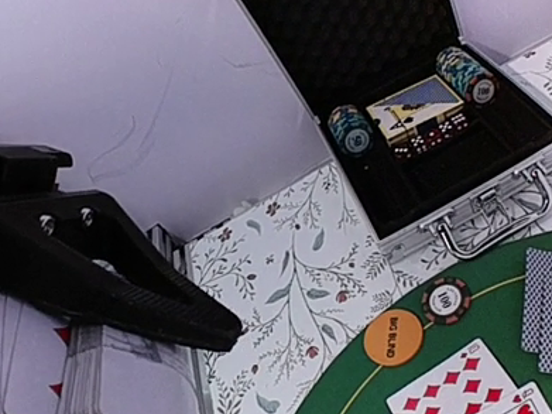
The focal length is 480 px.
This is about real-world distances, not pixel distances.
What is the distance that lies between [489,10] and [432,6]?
101 millimetres

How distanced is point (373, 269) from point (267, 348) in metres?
0.119

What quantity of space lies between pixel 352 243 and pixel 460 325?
0.459 feet

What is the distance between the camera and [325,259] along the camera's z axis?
45.5cm

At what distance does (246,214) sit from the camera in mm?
554

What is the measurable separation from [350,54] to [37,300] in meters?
0.452

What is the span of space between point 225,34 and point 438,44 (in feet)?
0.787

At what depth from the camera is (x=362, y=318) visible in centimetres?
39.5

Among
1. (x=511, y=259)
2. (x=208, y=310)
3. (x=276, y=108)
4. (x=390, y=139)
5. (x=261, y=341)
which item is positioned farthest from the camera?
(x=276, y=108)

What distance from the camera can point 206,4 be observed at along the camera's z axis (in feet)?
1.525

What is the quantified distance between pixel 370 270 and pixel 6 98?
43.3cm

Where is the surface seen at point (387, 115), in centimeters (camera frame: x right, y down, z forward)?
(11.8, -9.7, 49.5)

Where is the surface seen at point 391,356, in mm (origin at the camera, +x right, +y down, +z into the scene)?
(89, 116, 353)

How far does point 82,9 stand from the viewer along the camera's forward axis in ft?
1.443

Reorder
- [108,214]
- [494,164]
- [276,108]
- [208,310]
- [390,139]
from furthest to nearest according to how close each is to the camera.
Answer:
[276,108] > [390,139] > [494,164] > [108,214] > [208,310]

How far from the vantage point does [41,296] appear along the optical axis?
11.4 cm

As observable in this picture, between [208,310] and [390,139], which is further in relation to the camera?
[390,139]

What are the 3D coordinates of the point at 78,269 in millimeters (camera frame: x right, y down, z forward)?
(-51, 16, 116)

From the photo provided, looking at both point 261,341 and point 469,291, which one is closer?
point 469,291

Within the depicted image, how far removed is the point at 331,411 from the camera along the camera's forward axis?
0.352 m

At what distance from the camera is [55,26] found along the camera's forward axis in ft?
1.455

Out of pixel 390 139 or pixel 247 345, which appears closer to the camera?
pixel 247 345

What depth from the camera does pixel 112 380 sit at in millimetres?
92
